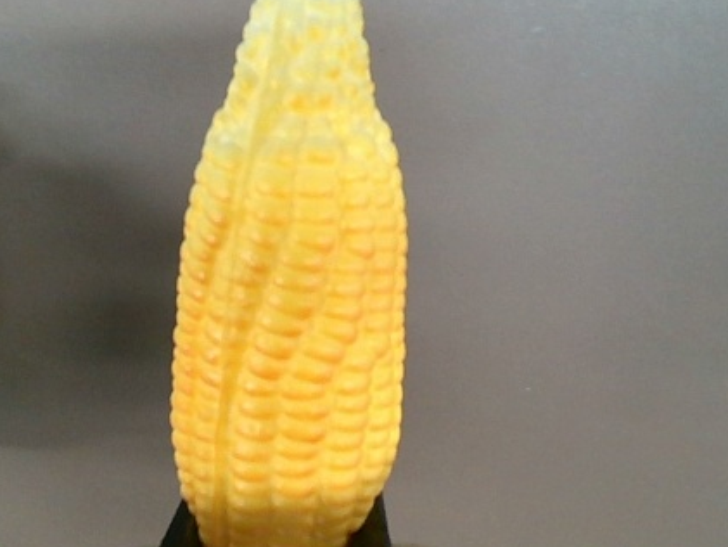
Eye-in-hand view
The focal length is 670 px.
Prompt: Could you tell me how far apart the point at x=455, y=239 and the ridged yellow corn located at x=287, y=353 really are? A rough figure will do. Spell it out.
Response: Two hundred ninety-three millimetres.

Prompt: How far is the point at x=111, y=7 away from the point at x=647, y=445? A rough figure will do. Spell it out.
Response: Four hundred nineteen millimetres.

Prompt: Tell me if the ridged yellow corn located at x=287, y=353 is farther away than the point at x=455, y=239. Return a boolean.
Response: False

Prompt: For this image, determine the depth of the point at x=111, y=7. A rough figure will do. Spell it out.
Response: Three hundred fifty-eight millimetres.

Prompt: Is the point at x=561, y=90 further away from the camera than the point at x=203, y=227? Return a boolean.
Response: True

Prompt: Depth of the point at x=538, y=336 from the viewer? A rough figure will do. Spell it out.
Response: Four hundred sixteen millimetres.

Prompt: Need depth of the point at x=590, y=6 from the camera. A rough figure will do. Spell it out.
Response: Three hundred forty-five millimetres.

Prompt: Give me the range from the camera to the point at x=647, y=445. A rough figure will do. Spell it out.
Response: Four hundred forty millimetres.

